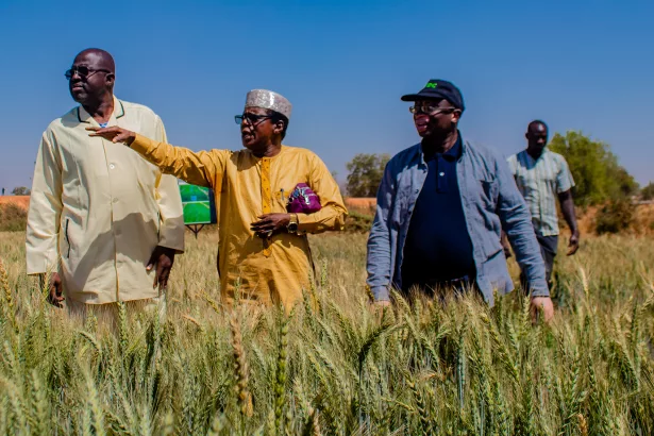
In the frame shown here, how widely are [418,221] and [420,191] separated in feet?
0.48

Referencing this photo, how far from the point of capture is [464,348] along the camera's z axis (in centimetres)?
184

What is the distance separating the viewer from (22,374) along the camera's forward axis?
1.55 meters

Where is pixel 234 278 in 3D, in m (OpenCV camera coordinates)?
(-0.46, 0.30, 3.09)

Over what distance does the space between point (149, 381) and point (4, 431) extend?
2.01ft

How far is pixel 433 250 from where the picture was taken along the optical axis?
9.97 ft

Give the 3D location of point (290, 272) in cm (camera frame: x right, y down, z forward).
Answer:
(-18, 27, 310)

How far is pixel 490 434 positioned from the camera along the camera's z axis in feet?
4.71

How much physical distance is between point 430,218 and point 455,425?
1.64m

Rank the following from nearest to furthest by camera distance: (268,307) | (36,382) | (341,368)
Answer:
(36,382), (341,368), (268,307)

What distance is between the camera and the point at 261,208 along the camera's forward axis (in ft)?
10.1

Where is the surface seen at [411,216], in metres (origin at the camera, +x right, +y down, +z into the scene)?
(0.41, -0.01, 3.05)

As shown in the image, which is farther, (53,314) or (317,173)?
(317,173)

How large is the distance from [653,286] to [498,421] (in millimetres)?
1798

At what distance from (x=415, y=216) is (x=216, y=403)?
178 cm

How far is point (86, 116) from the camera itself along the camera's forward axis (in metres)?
3.02

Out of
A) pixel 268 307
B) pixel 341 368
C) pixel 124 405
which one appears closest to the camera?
pixel 124 405

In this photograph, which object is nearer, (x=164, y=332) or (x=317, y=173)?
(x=164, y=332)

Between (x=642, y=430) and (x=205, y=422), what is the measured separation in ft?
4.04

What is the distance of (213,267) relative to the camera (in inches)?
213

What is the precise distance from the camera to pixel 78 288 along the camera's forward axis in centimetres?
302

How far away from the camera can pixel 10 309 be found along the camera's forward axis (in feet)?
6.31

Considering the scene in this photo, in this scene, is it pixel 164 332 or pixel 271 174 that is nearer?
pixel 164 332
